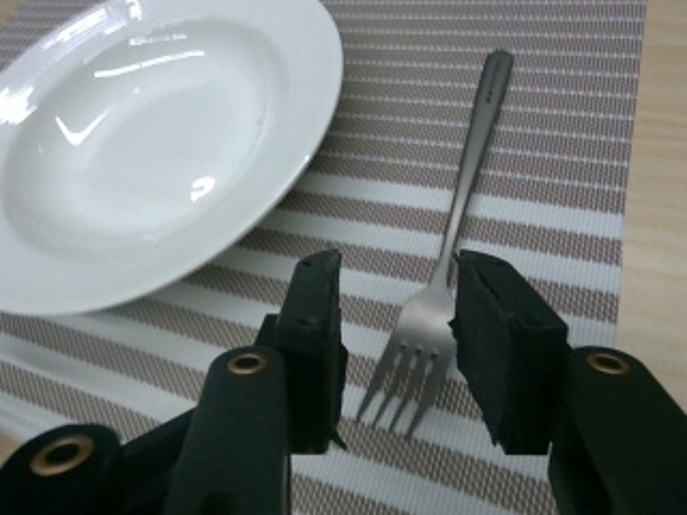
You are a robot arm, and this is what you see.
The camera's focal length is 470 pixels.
Question: distance camera pixel <134, 35>
Round it.
Answer: around 0.27 m

Question: Estimate depth: the fork near <428, 314>. Round it.
Answer: around 0.17 m

Question: how much further back is pixel <273, 219> compared to pixel <372, 378>
Round it.
Answer: around 0.05 m

Question: What's the distance from my viewpoint to the placemat near <548, 202>? Round it.
Answer: around 0.19 m

Question: Where along the depth axis is the plate near <134, 138>, counting from the camera? Round it.
Answer: around 0.26 m

